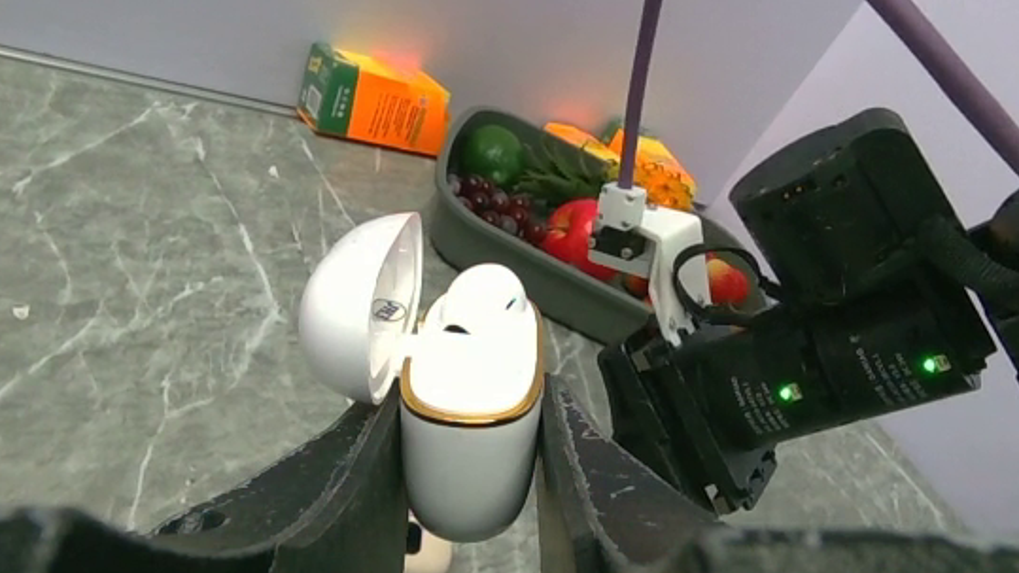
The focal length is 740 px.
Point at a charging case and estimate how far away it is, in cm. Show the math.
Location: (467, 365)
Edges: (349, 232), (528, 485)
Span in pixels = √((528 - 349)² + (485 - 232)²) = 310 px
True span ≈ 5.5 cm
Distance = focal length · true span / span in pixels = 740 · 5.5 / 310 = 13.1 cm
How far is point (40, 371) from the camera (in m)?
0.388
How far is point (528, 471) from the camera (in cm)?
12.1
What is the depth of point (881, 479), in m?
0.709
